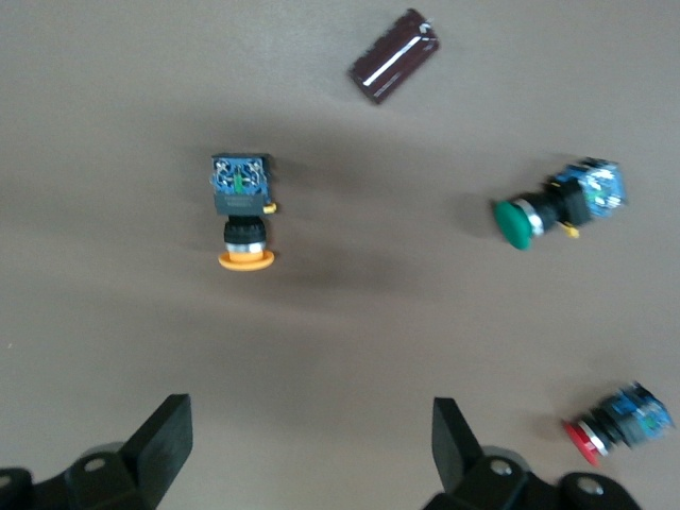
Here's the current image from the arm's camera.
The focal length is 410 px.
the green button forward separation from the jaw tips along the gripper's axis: 12.6 cm
